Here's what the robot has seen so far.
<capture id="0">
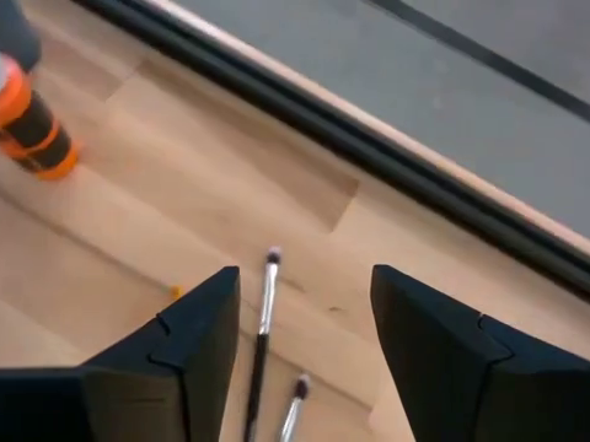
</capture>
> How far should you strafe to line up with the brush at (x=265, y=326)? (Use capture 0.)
Left: 0.017 meters.
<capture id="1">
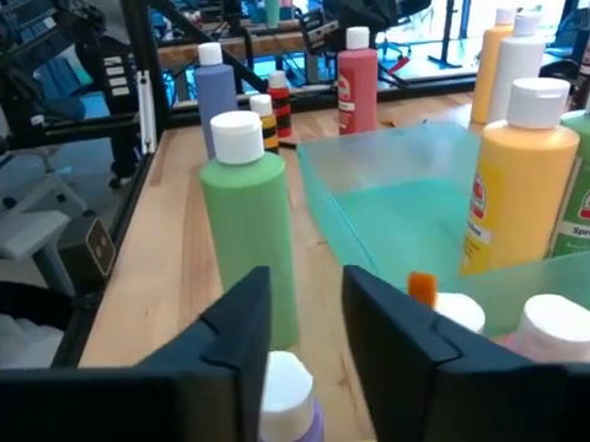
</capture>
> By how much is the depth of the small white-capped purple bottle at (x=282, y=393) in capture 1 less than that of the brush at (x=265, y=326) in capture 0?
0.086 meters.
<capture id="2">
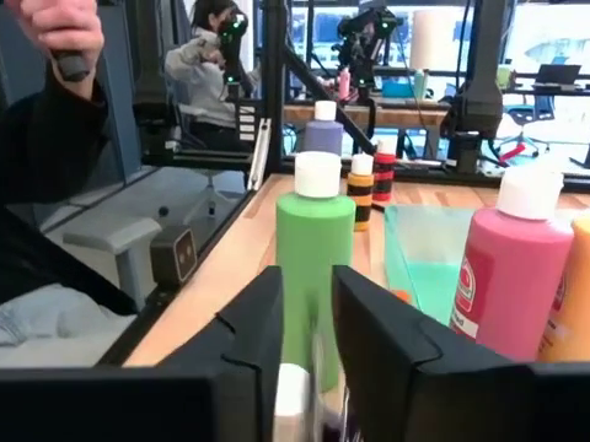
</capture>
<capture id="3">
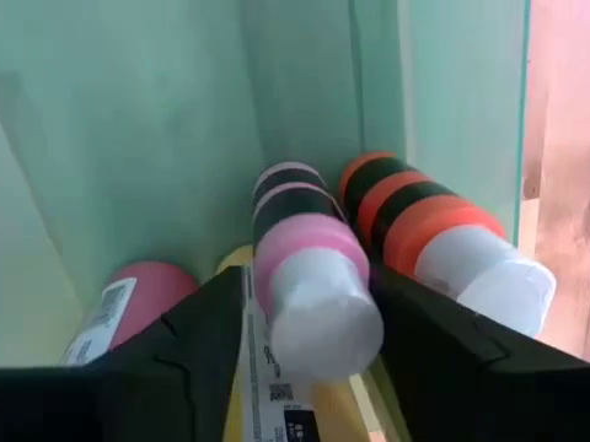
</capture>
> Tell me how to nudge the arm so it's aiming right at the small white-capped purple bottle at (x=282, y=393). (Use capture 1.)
Left: 0.009 meters and down: 0.054 meters.
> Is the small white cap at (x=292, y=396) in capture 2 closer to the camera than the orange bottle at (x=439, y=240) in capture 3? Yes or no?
No.
